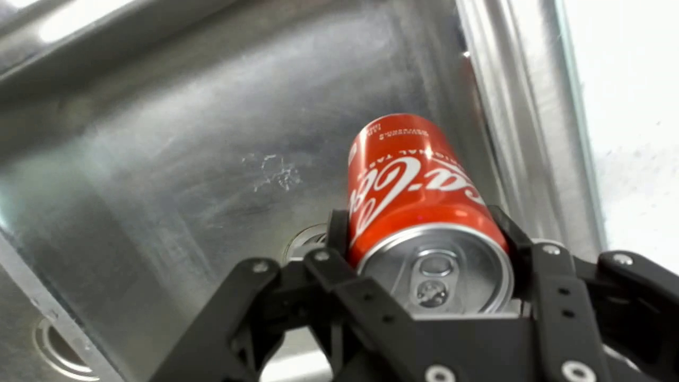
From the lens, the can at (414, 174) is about 15 cm away.
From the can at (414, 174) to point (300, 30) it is 16 cm.
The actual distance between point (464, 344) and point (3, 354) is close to 58 cm.
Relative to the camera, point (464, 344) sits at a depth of 9 cm.
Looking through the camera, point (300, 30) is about 27 cm away.
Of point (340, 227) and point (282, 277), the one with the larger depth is point (340, 227).
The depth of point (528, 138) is 23 cm.
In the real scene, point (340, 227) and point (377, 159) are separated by 4 cm, point to point.
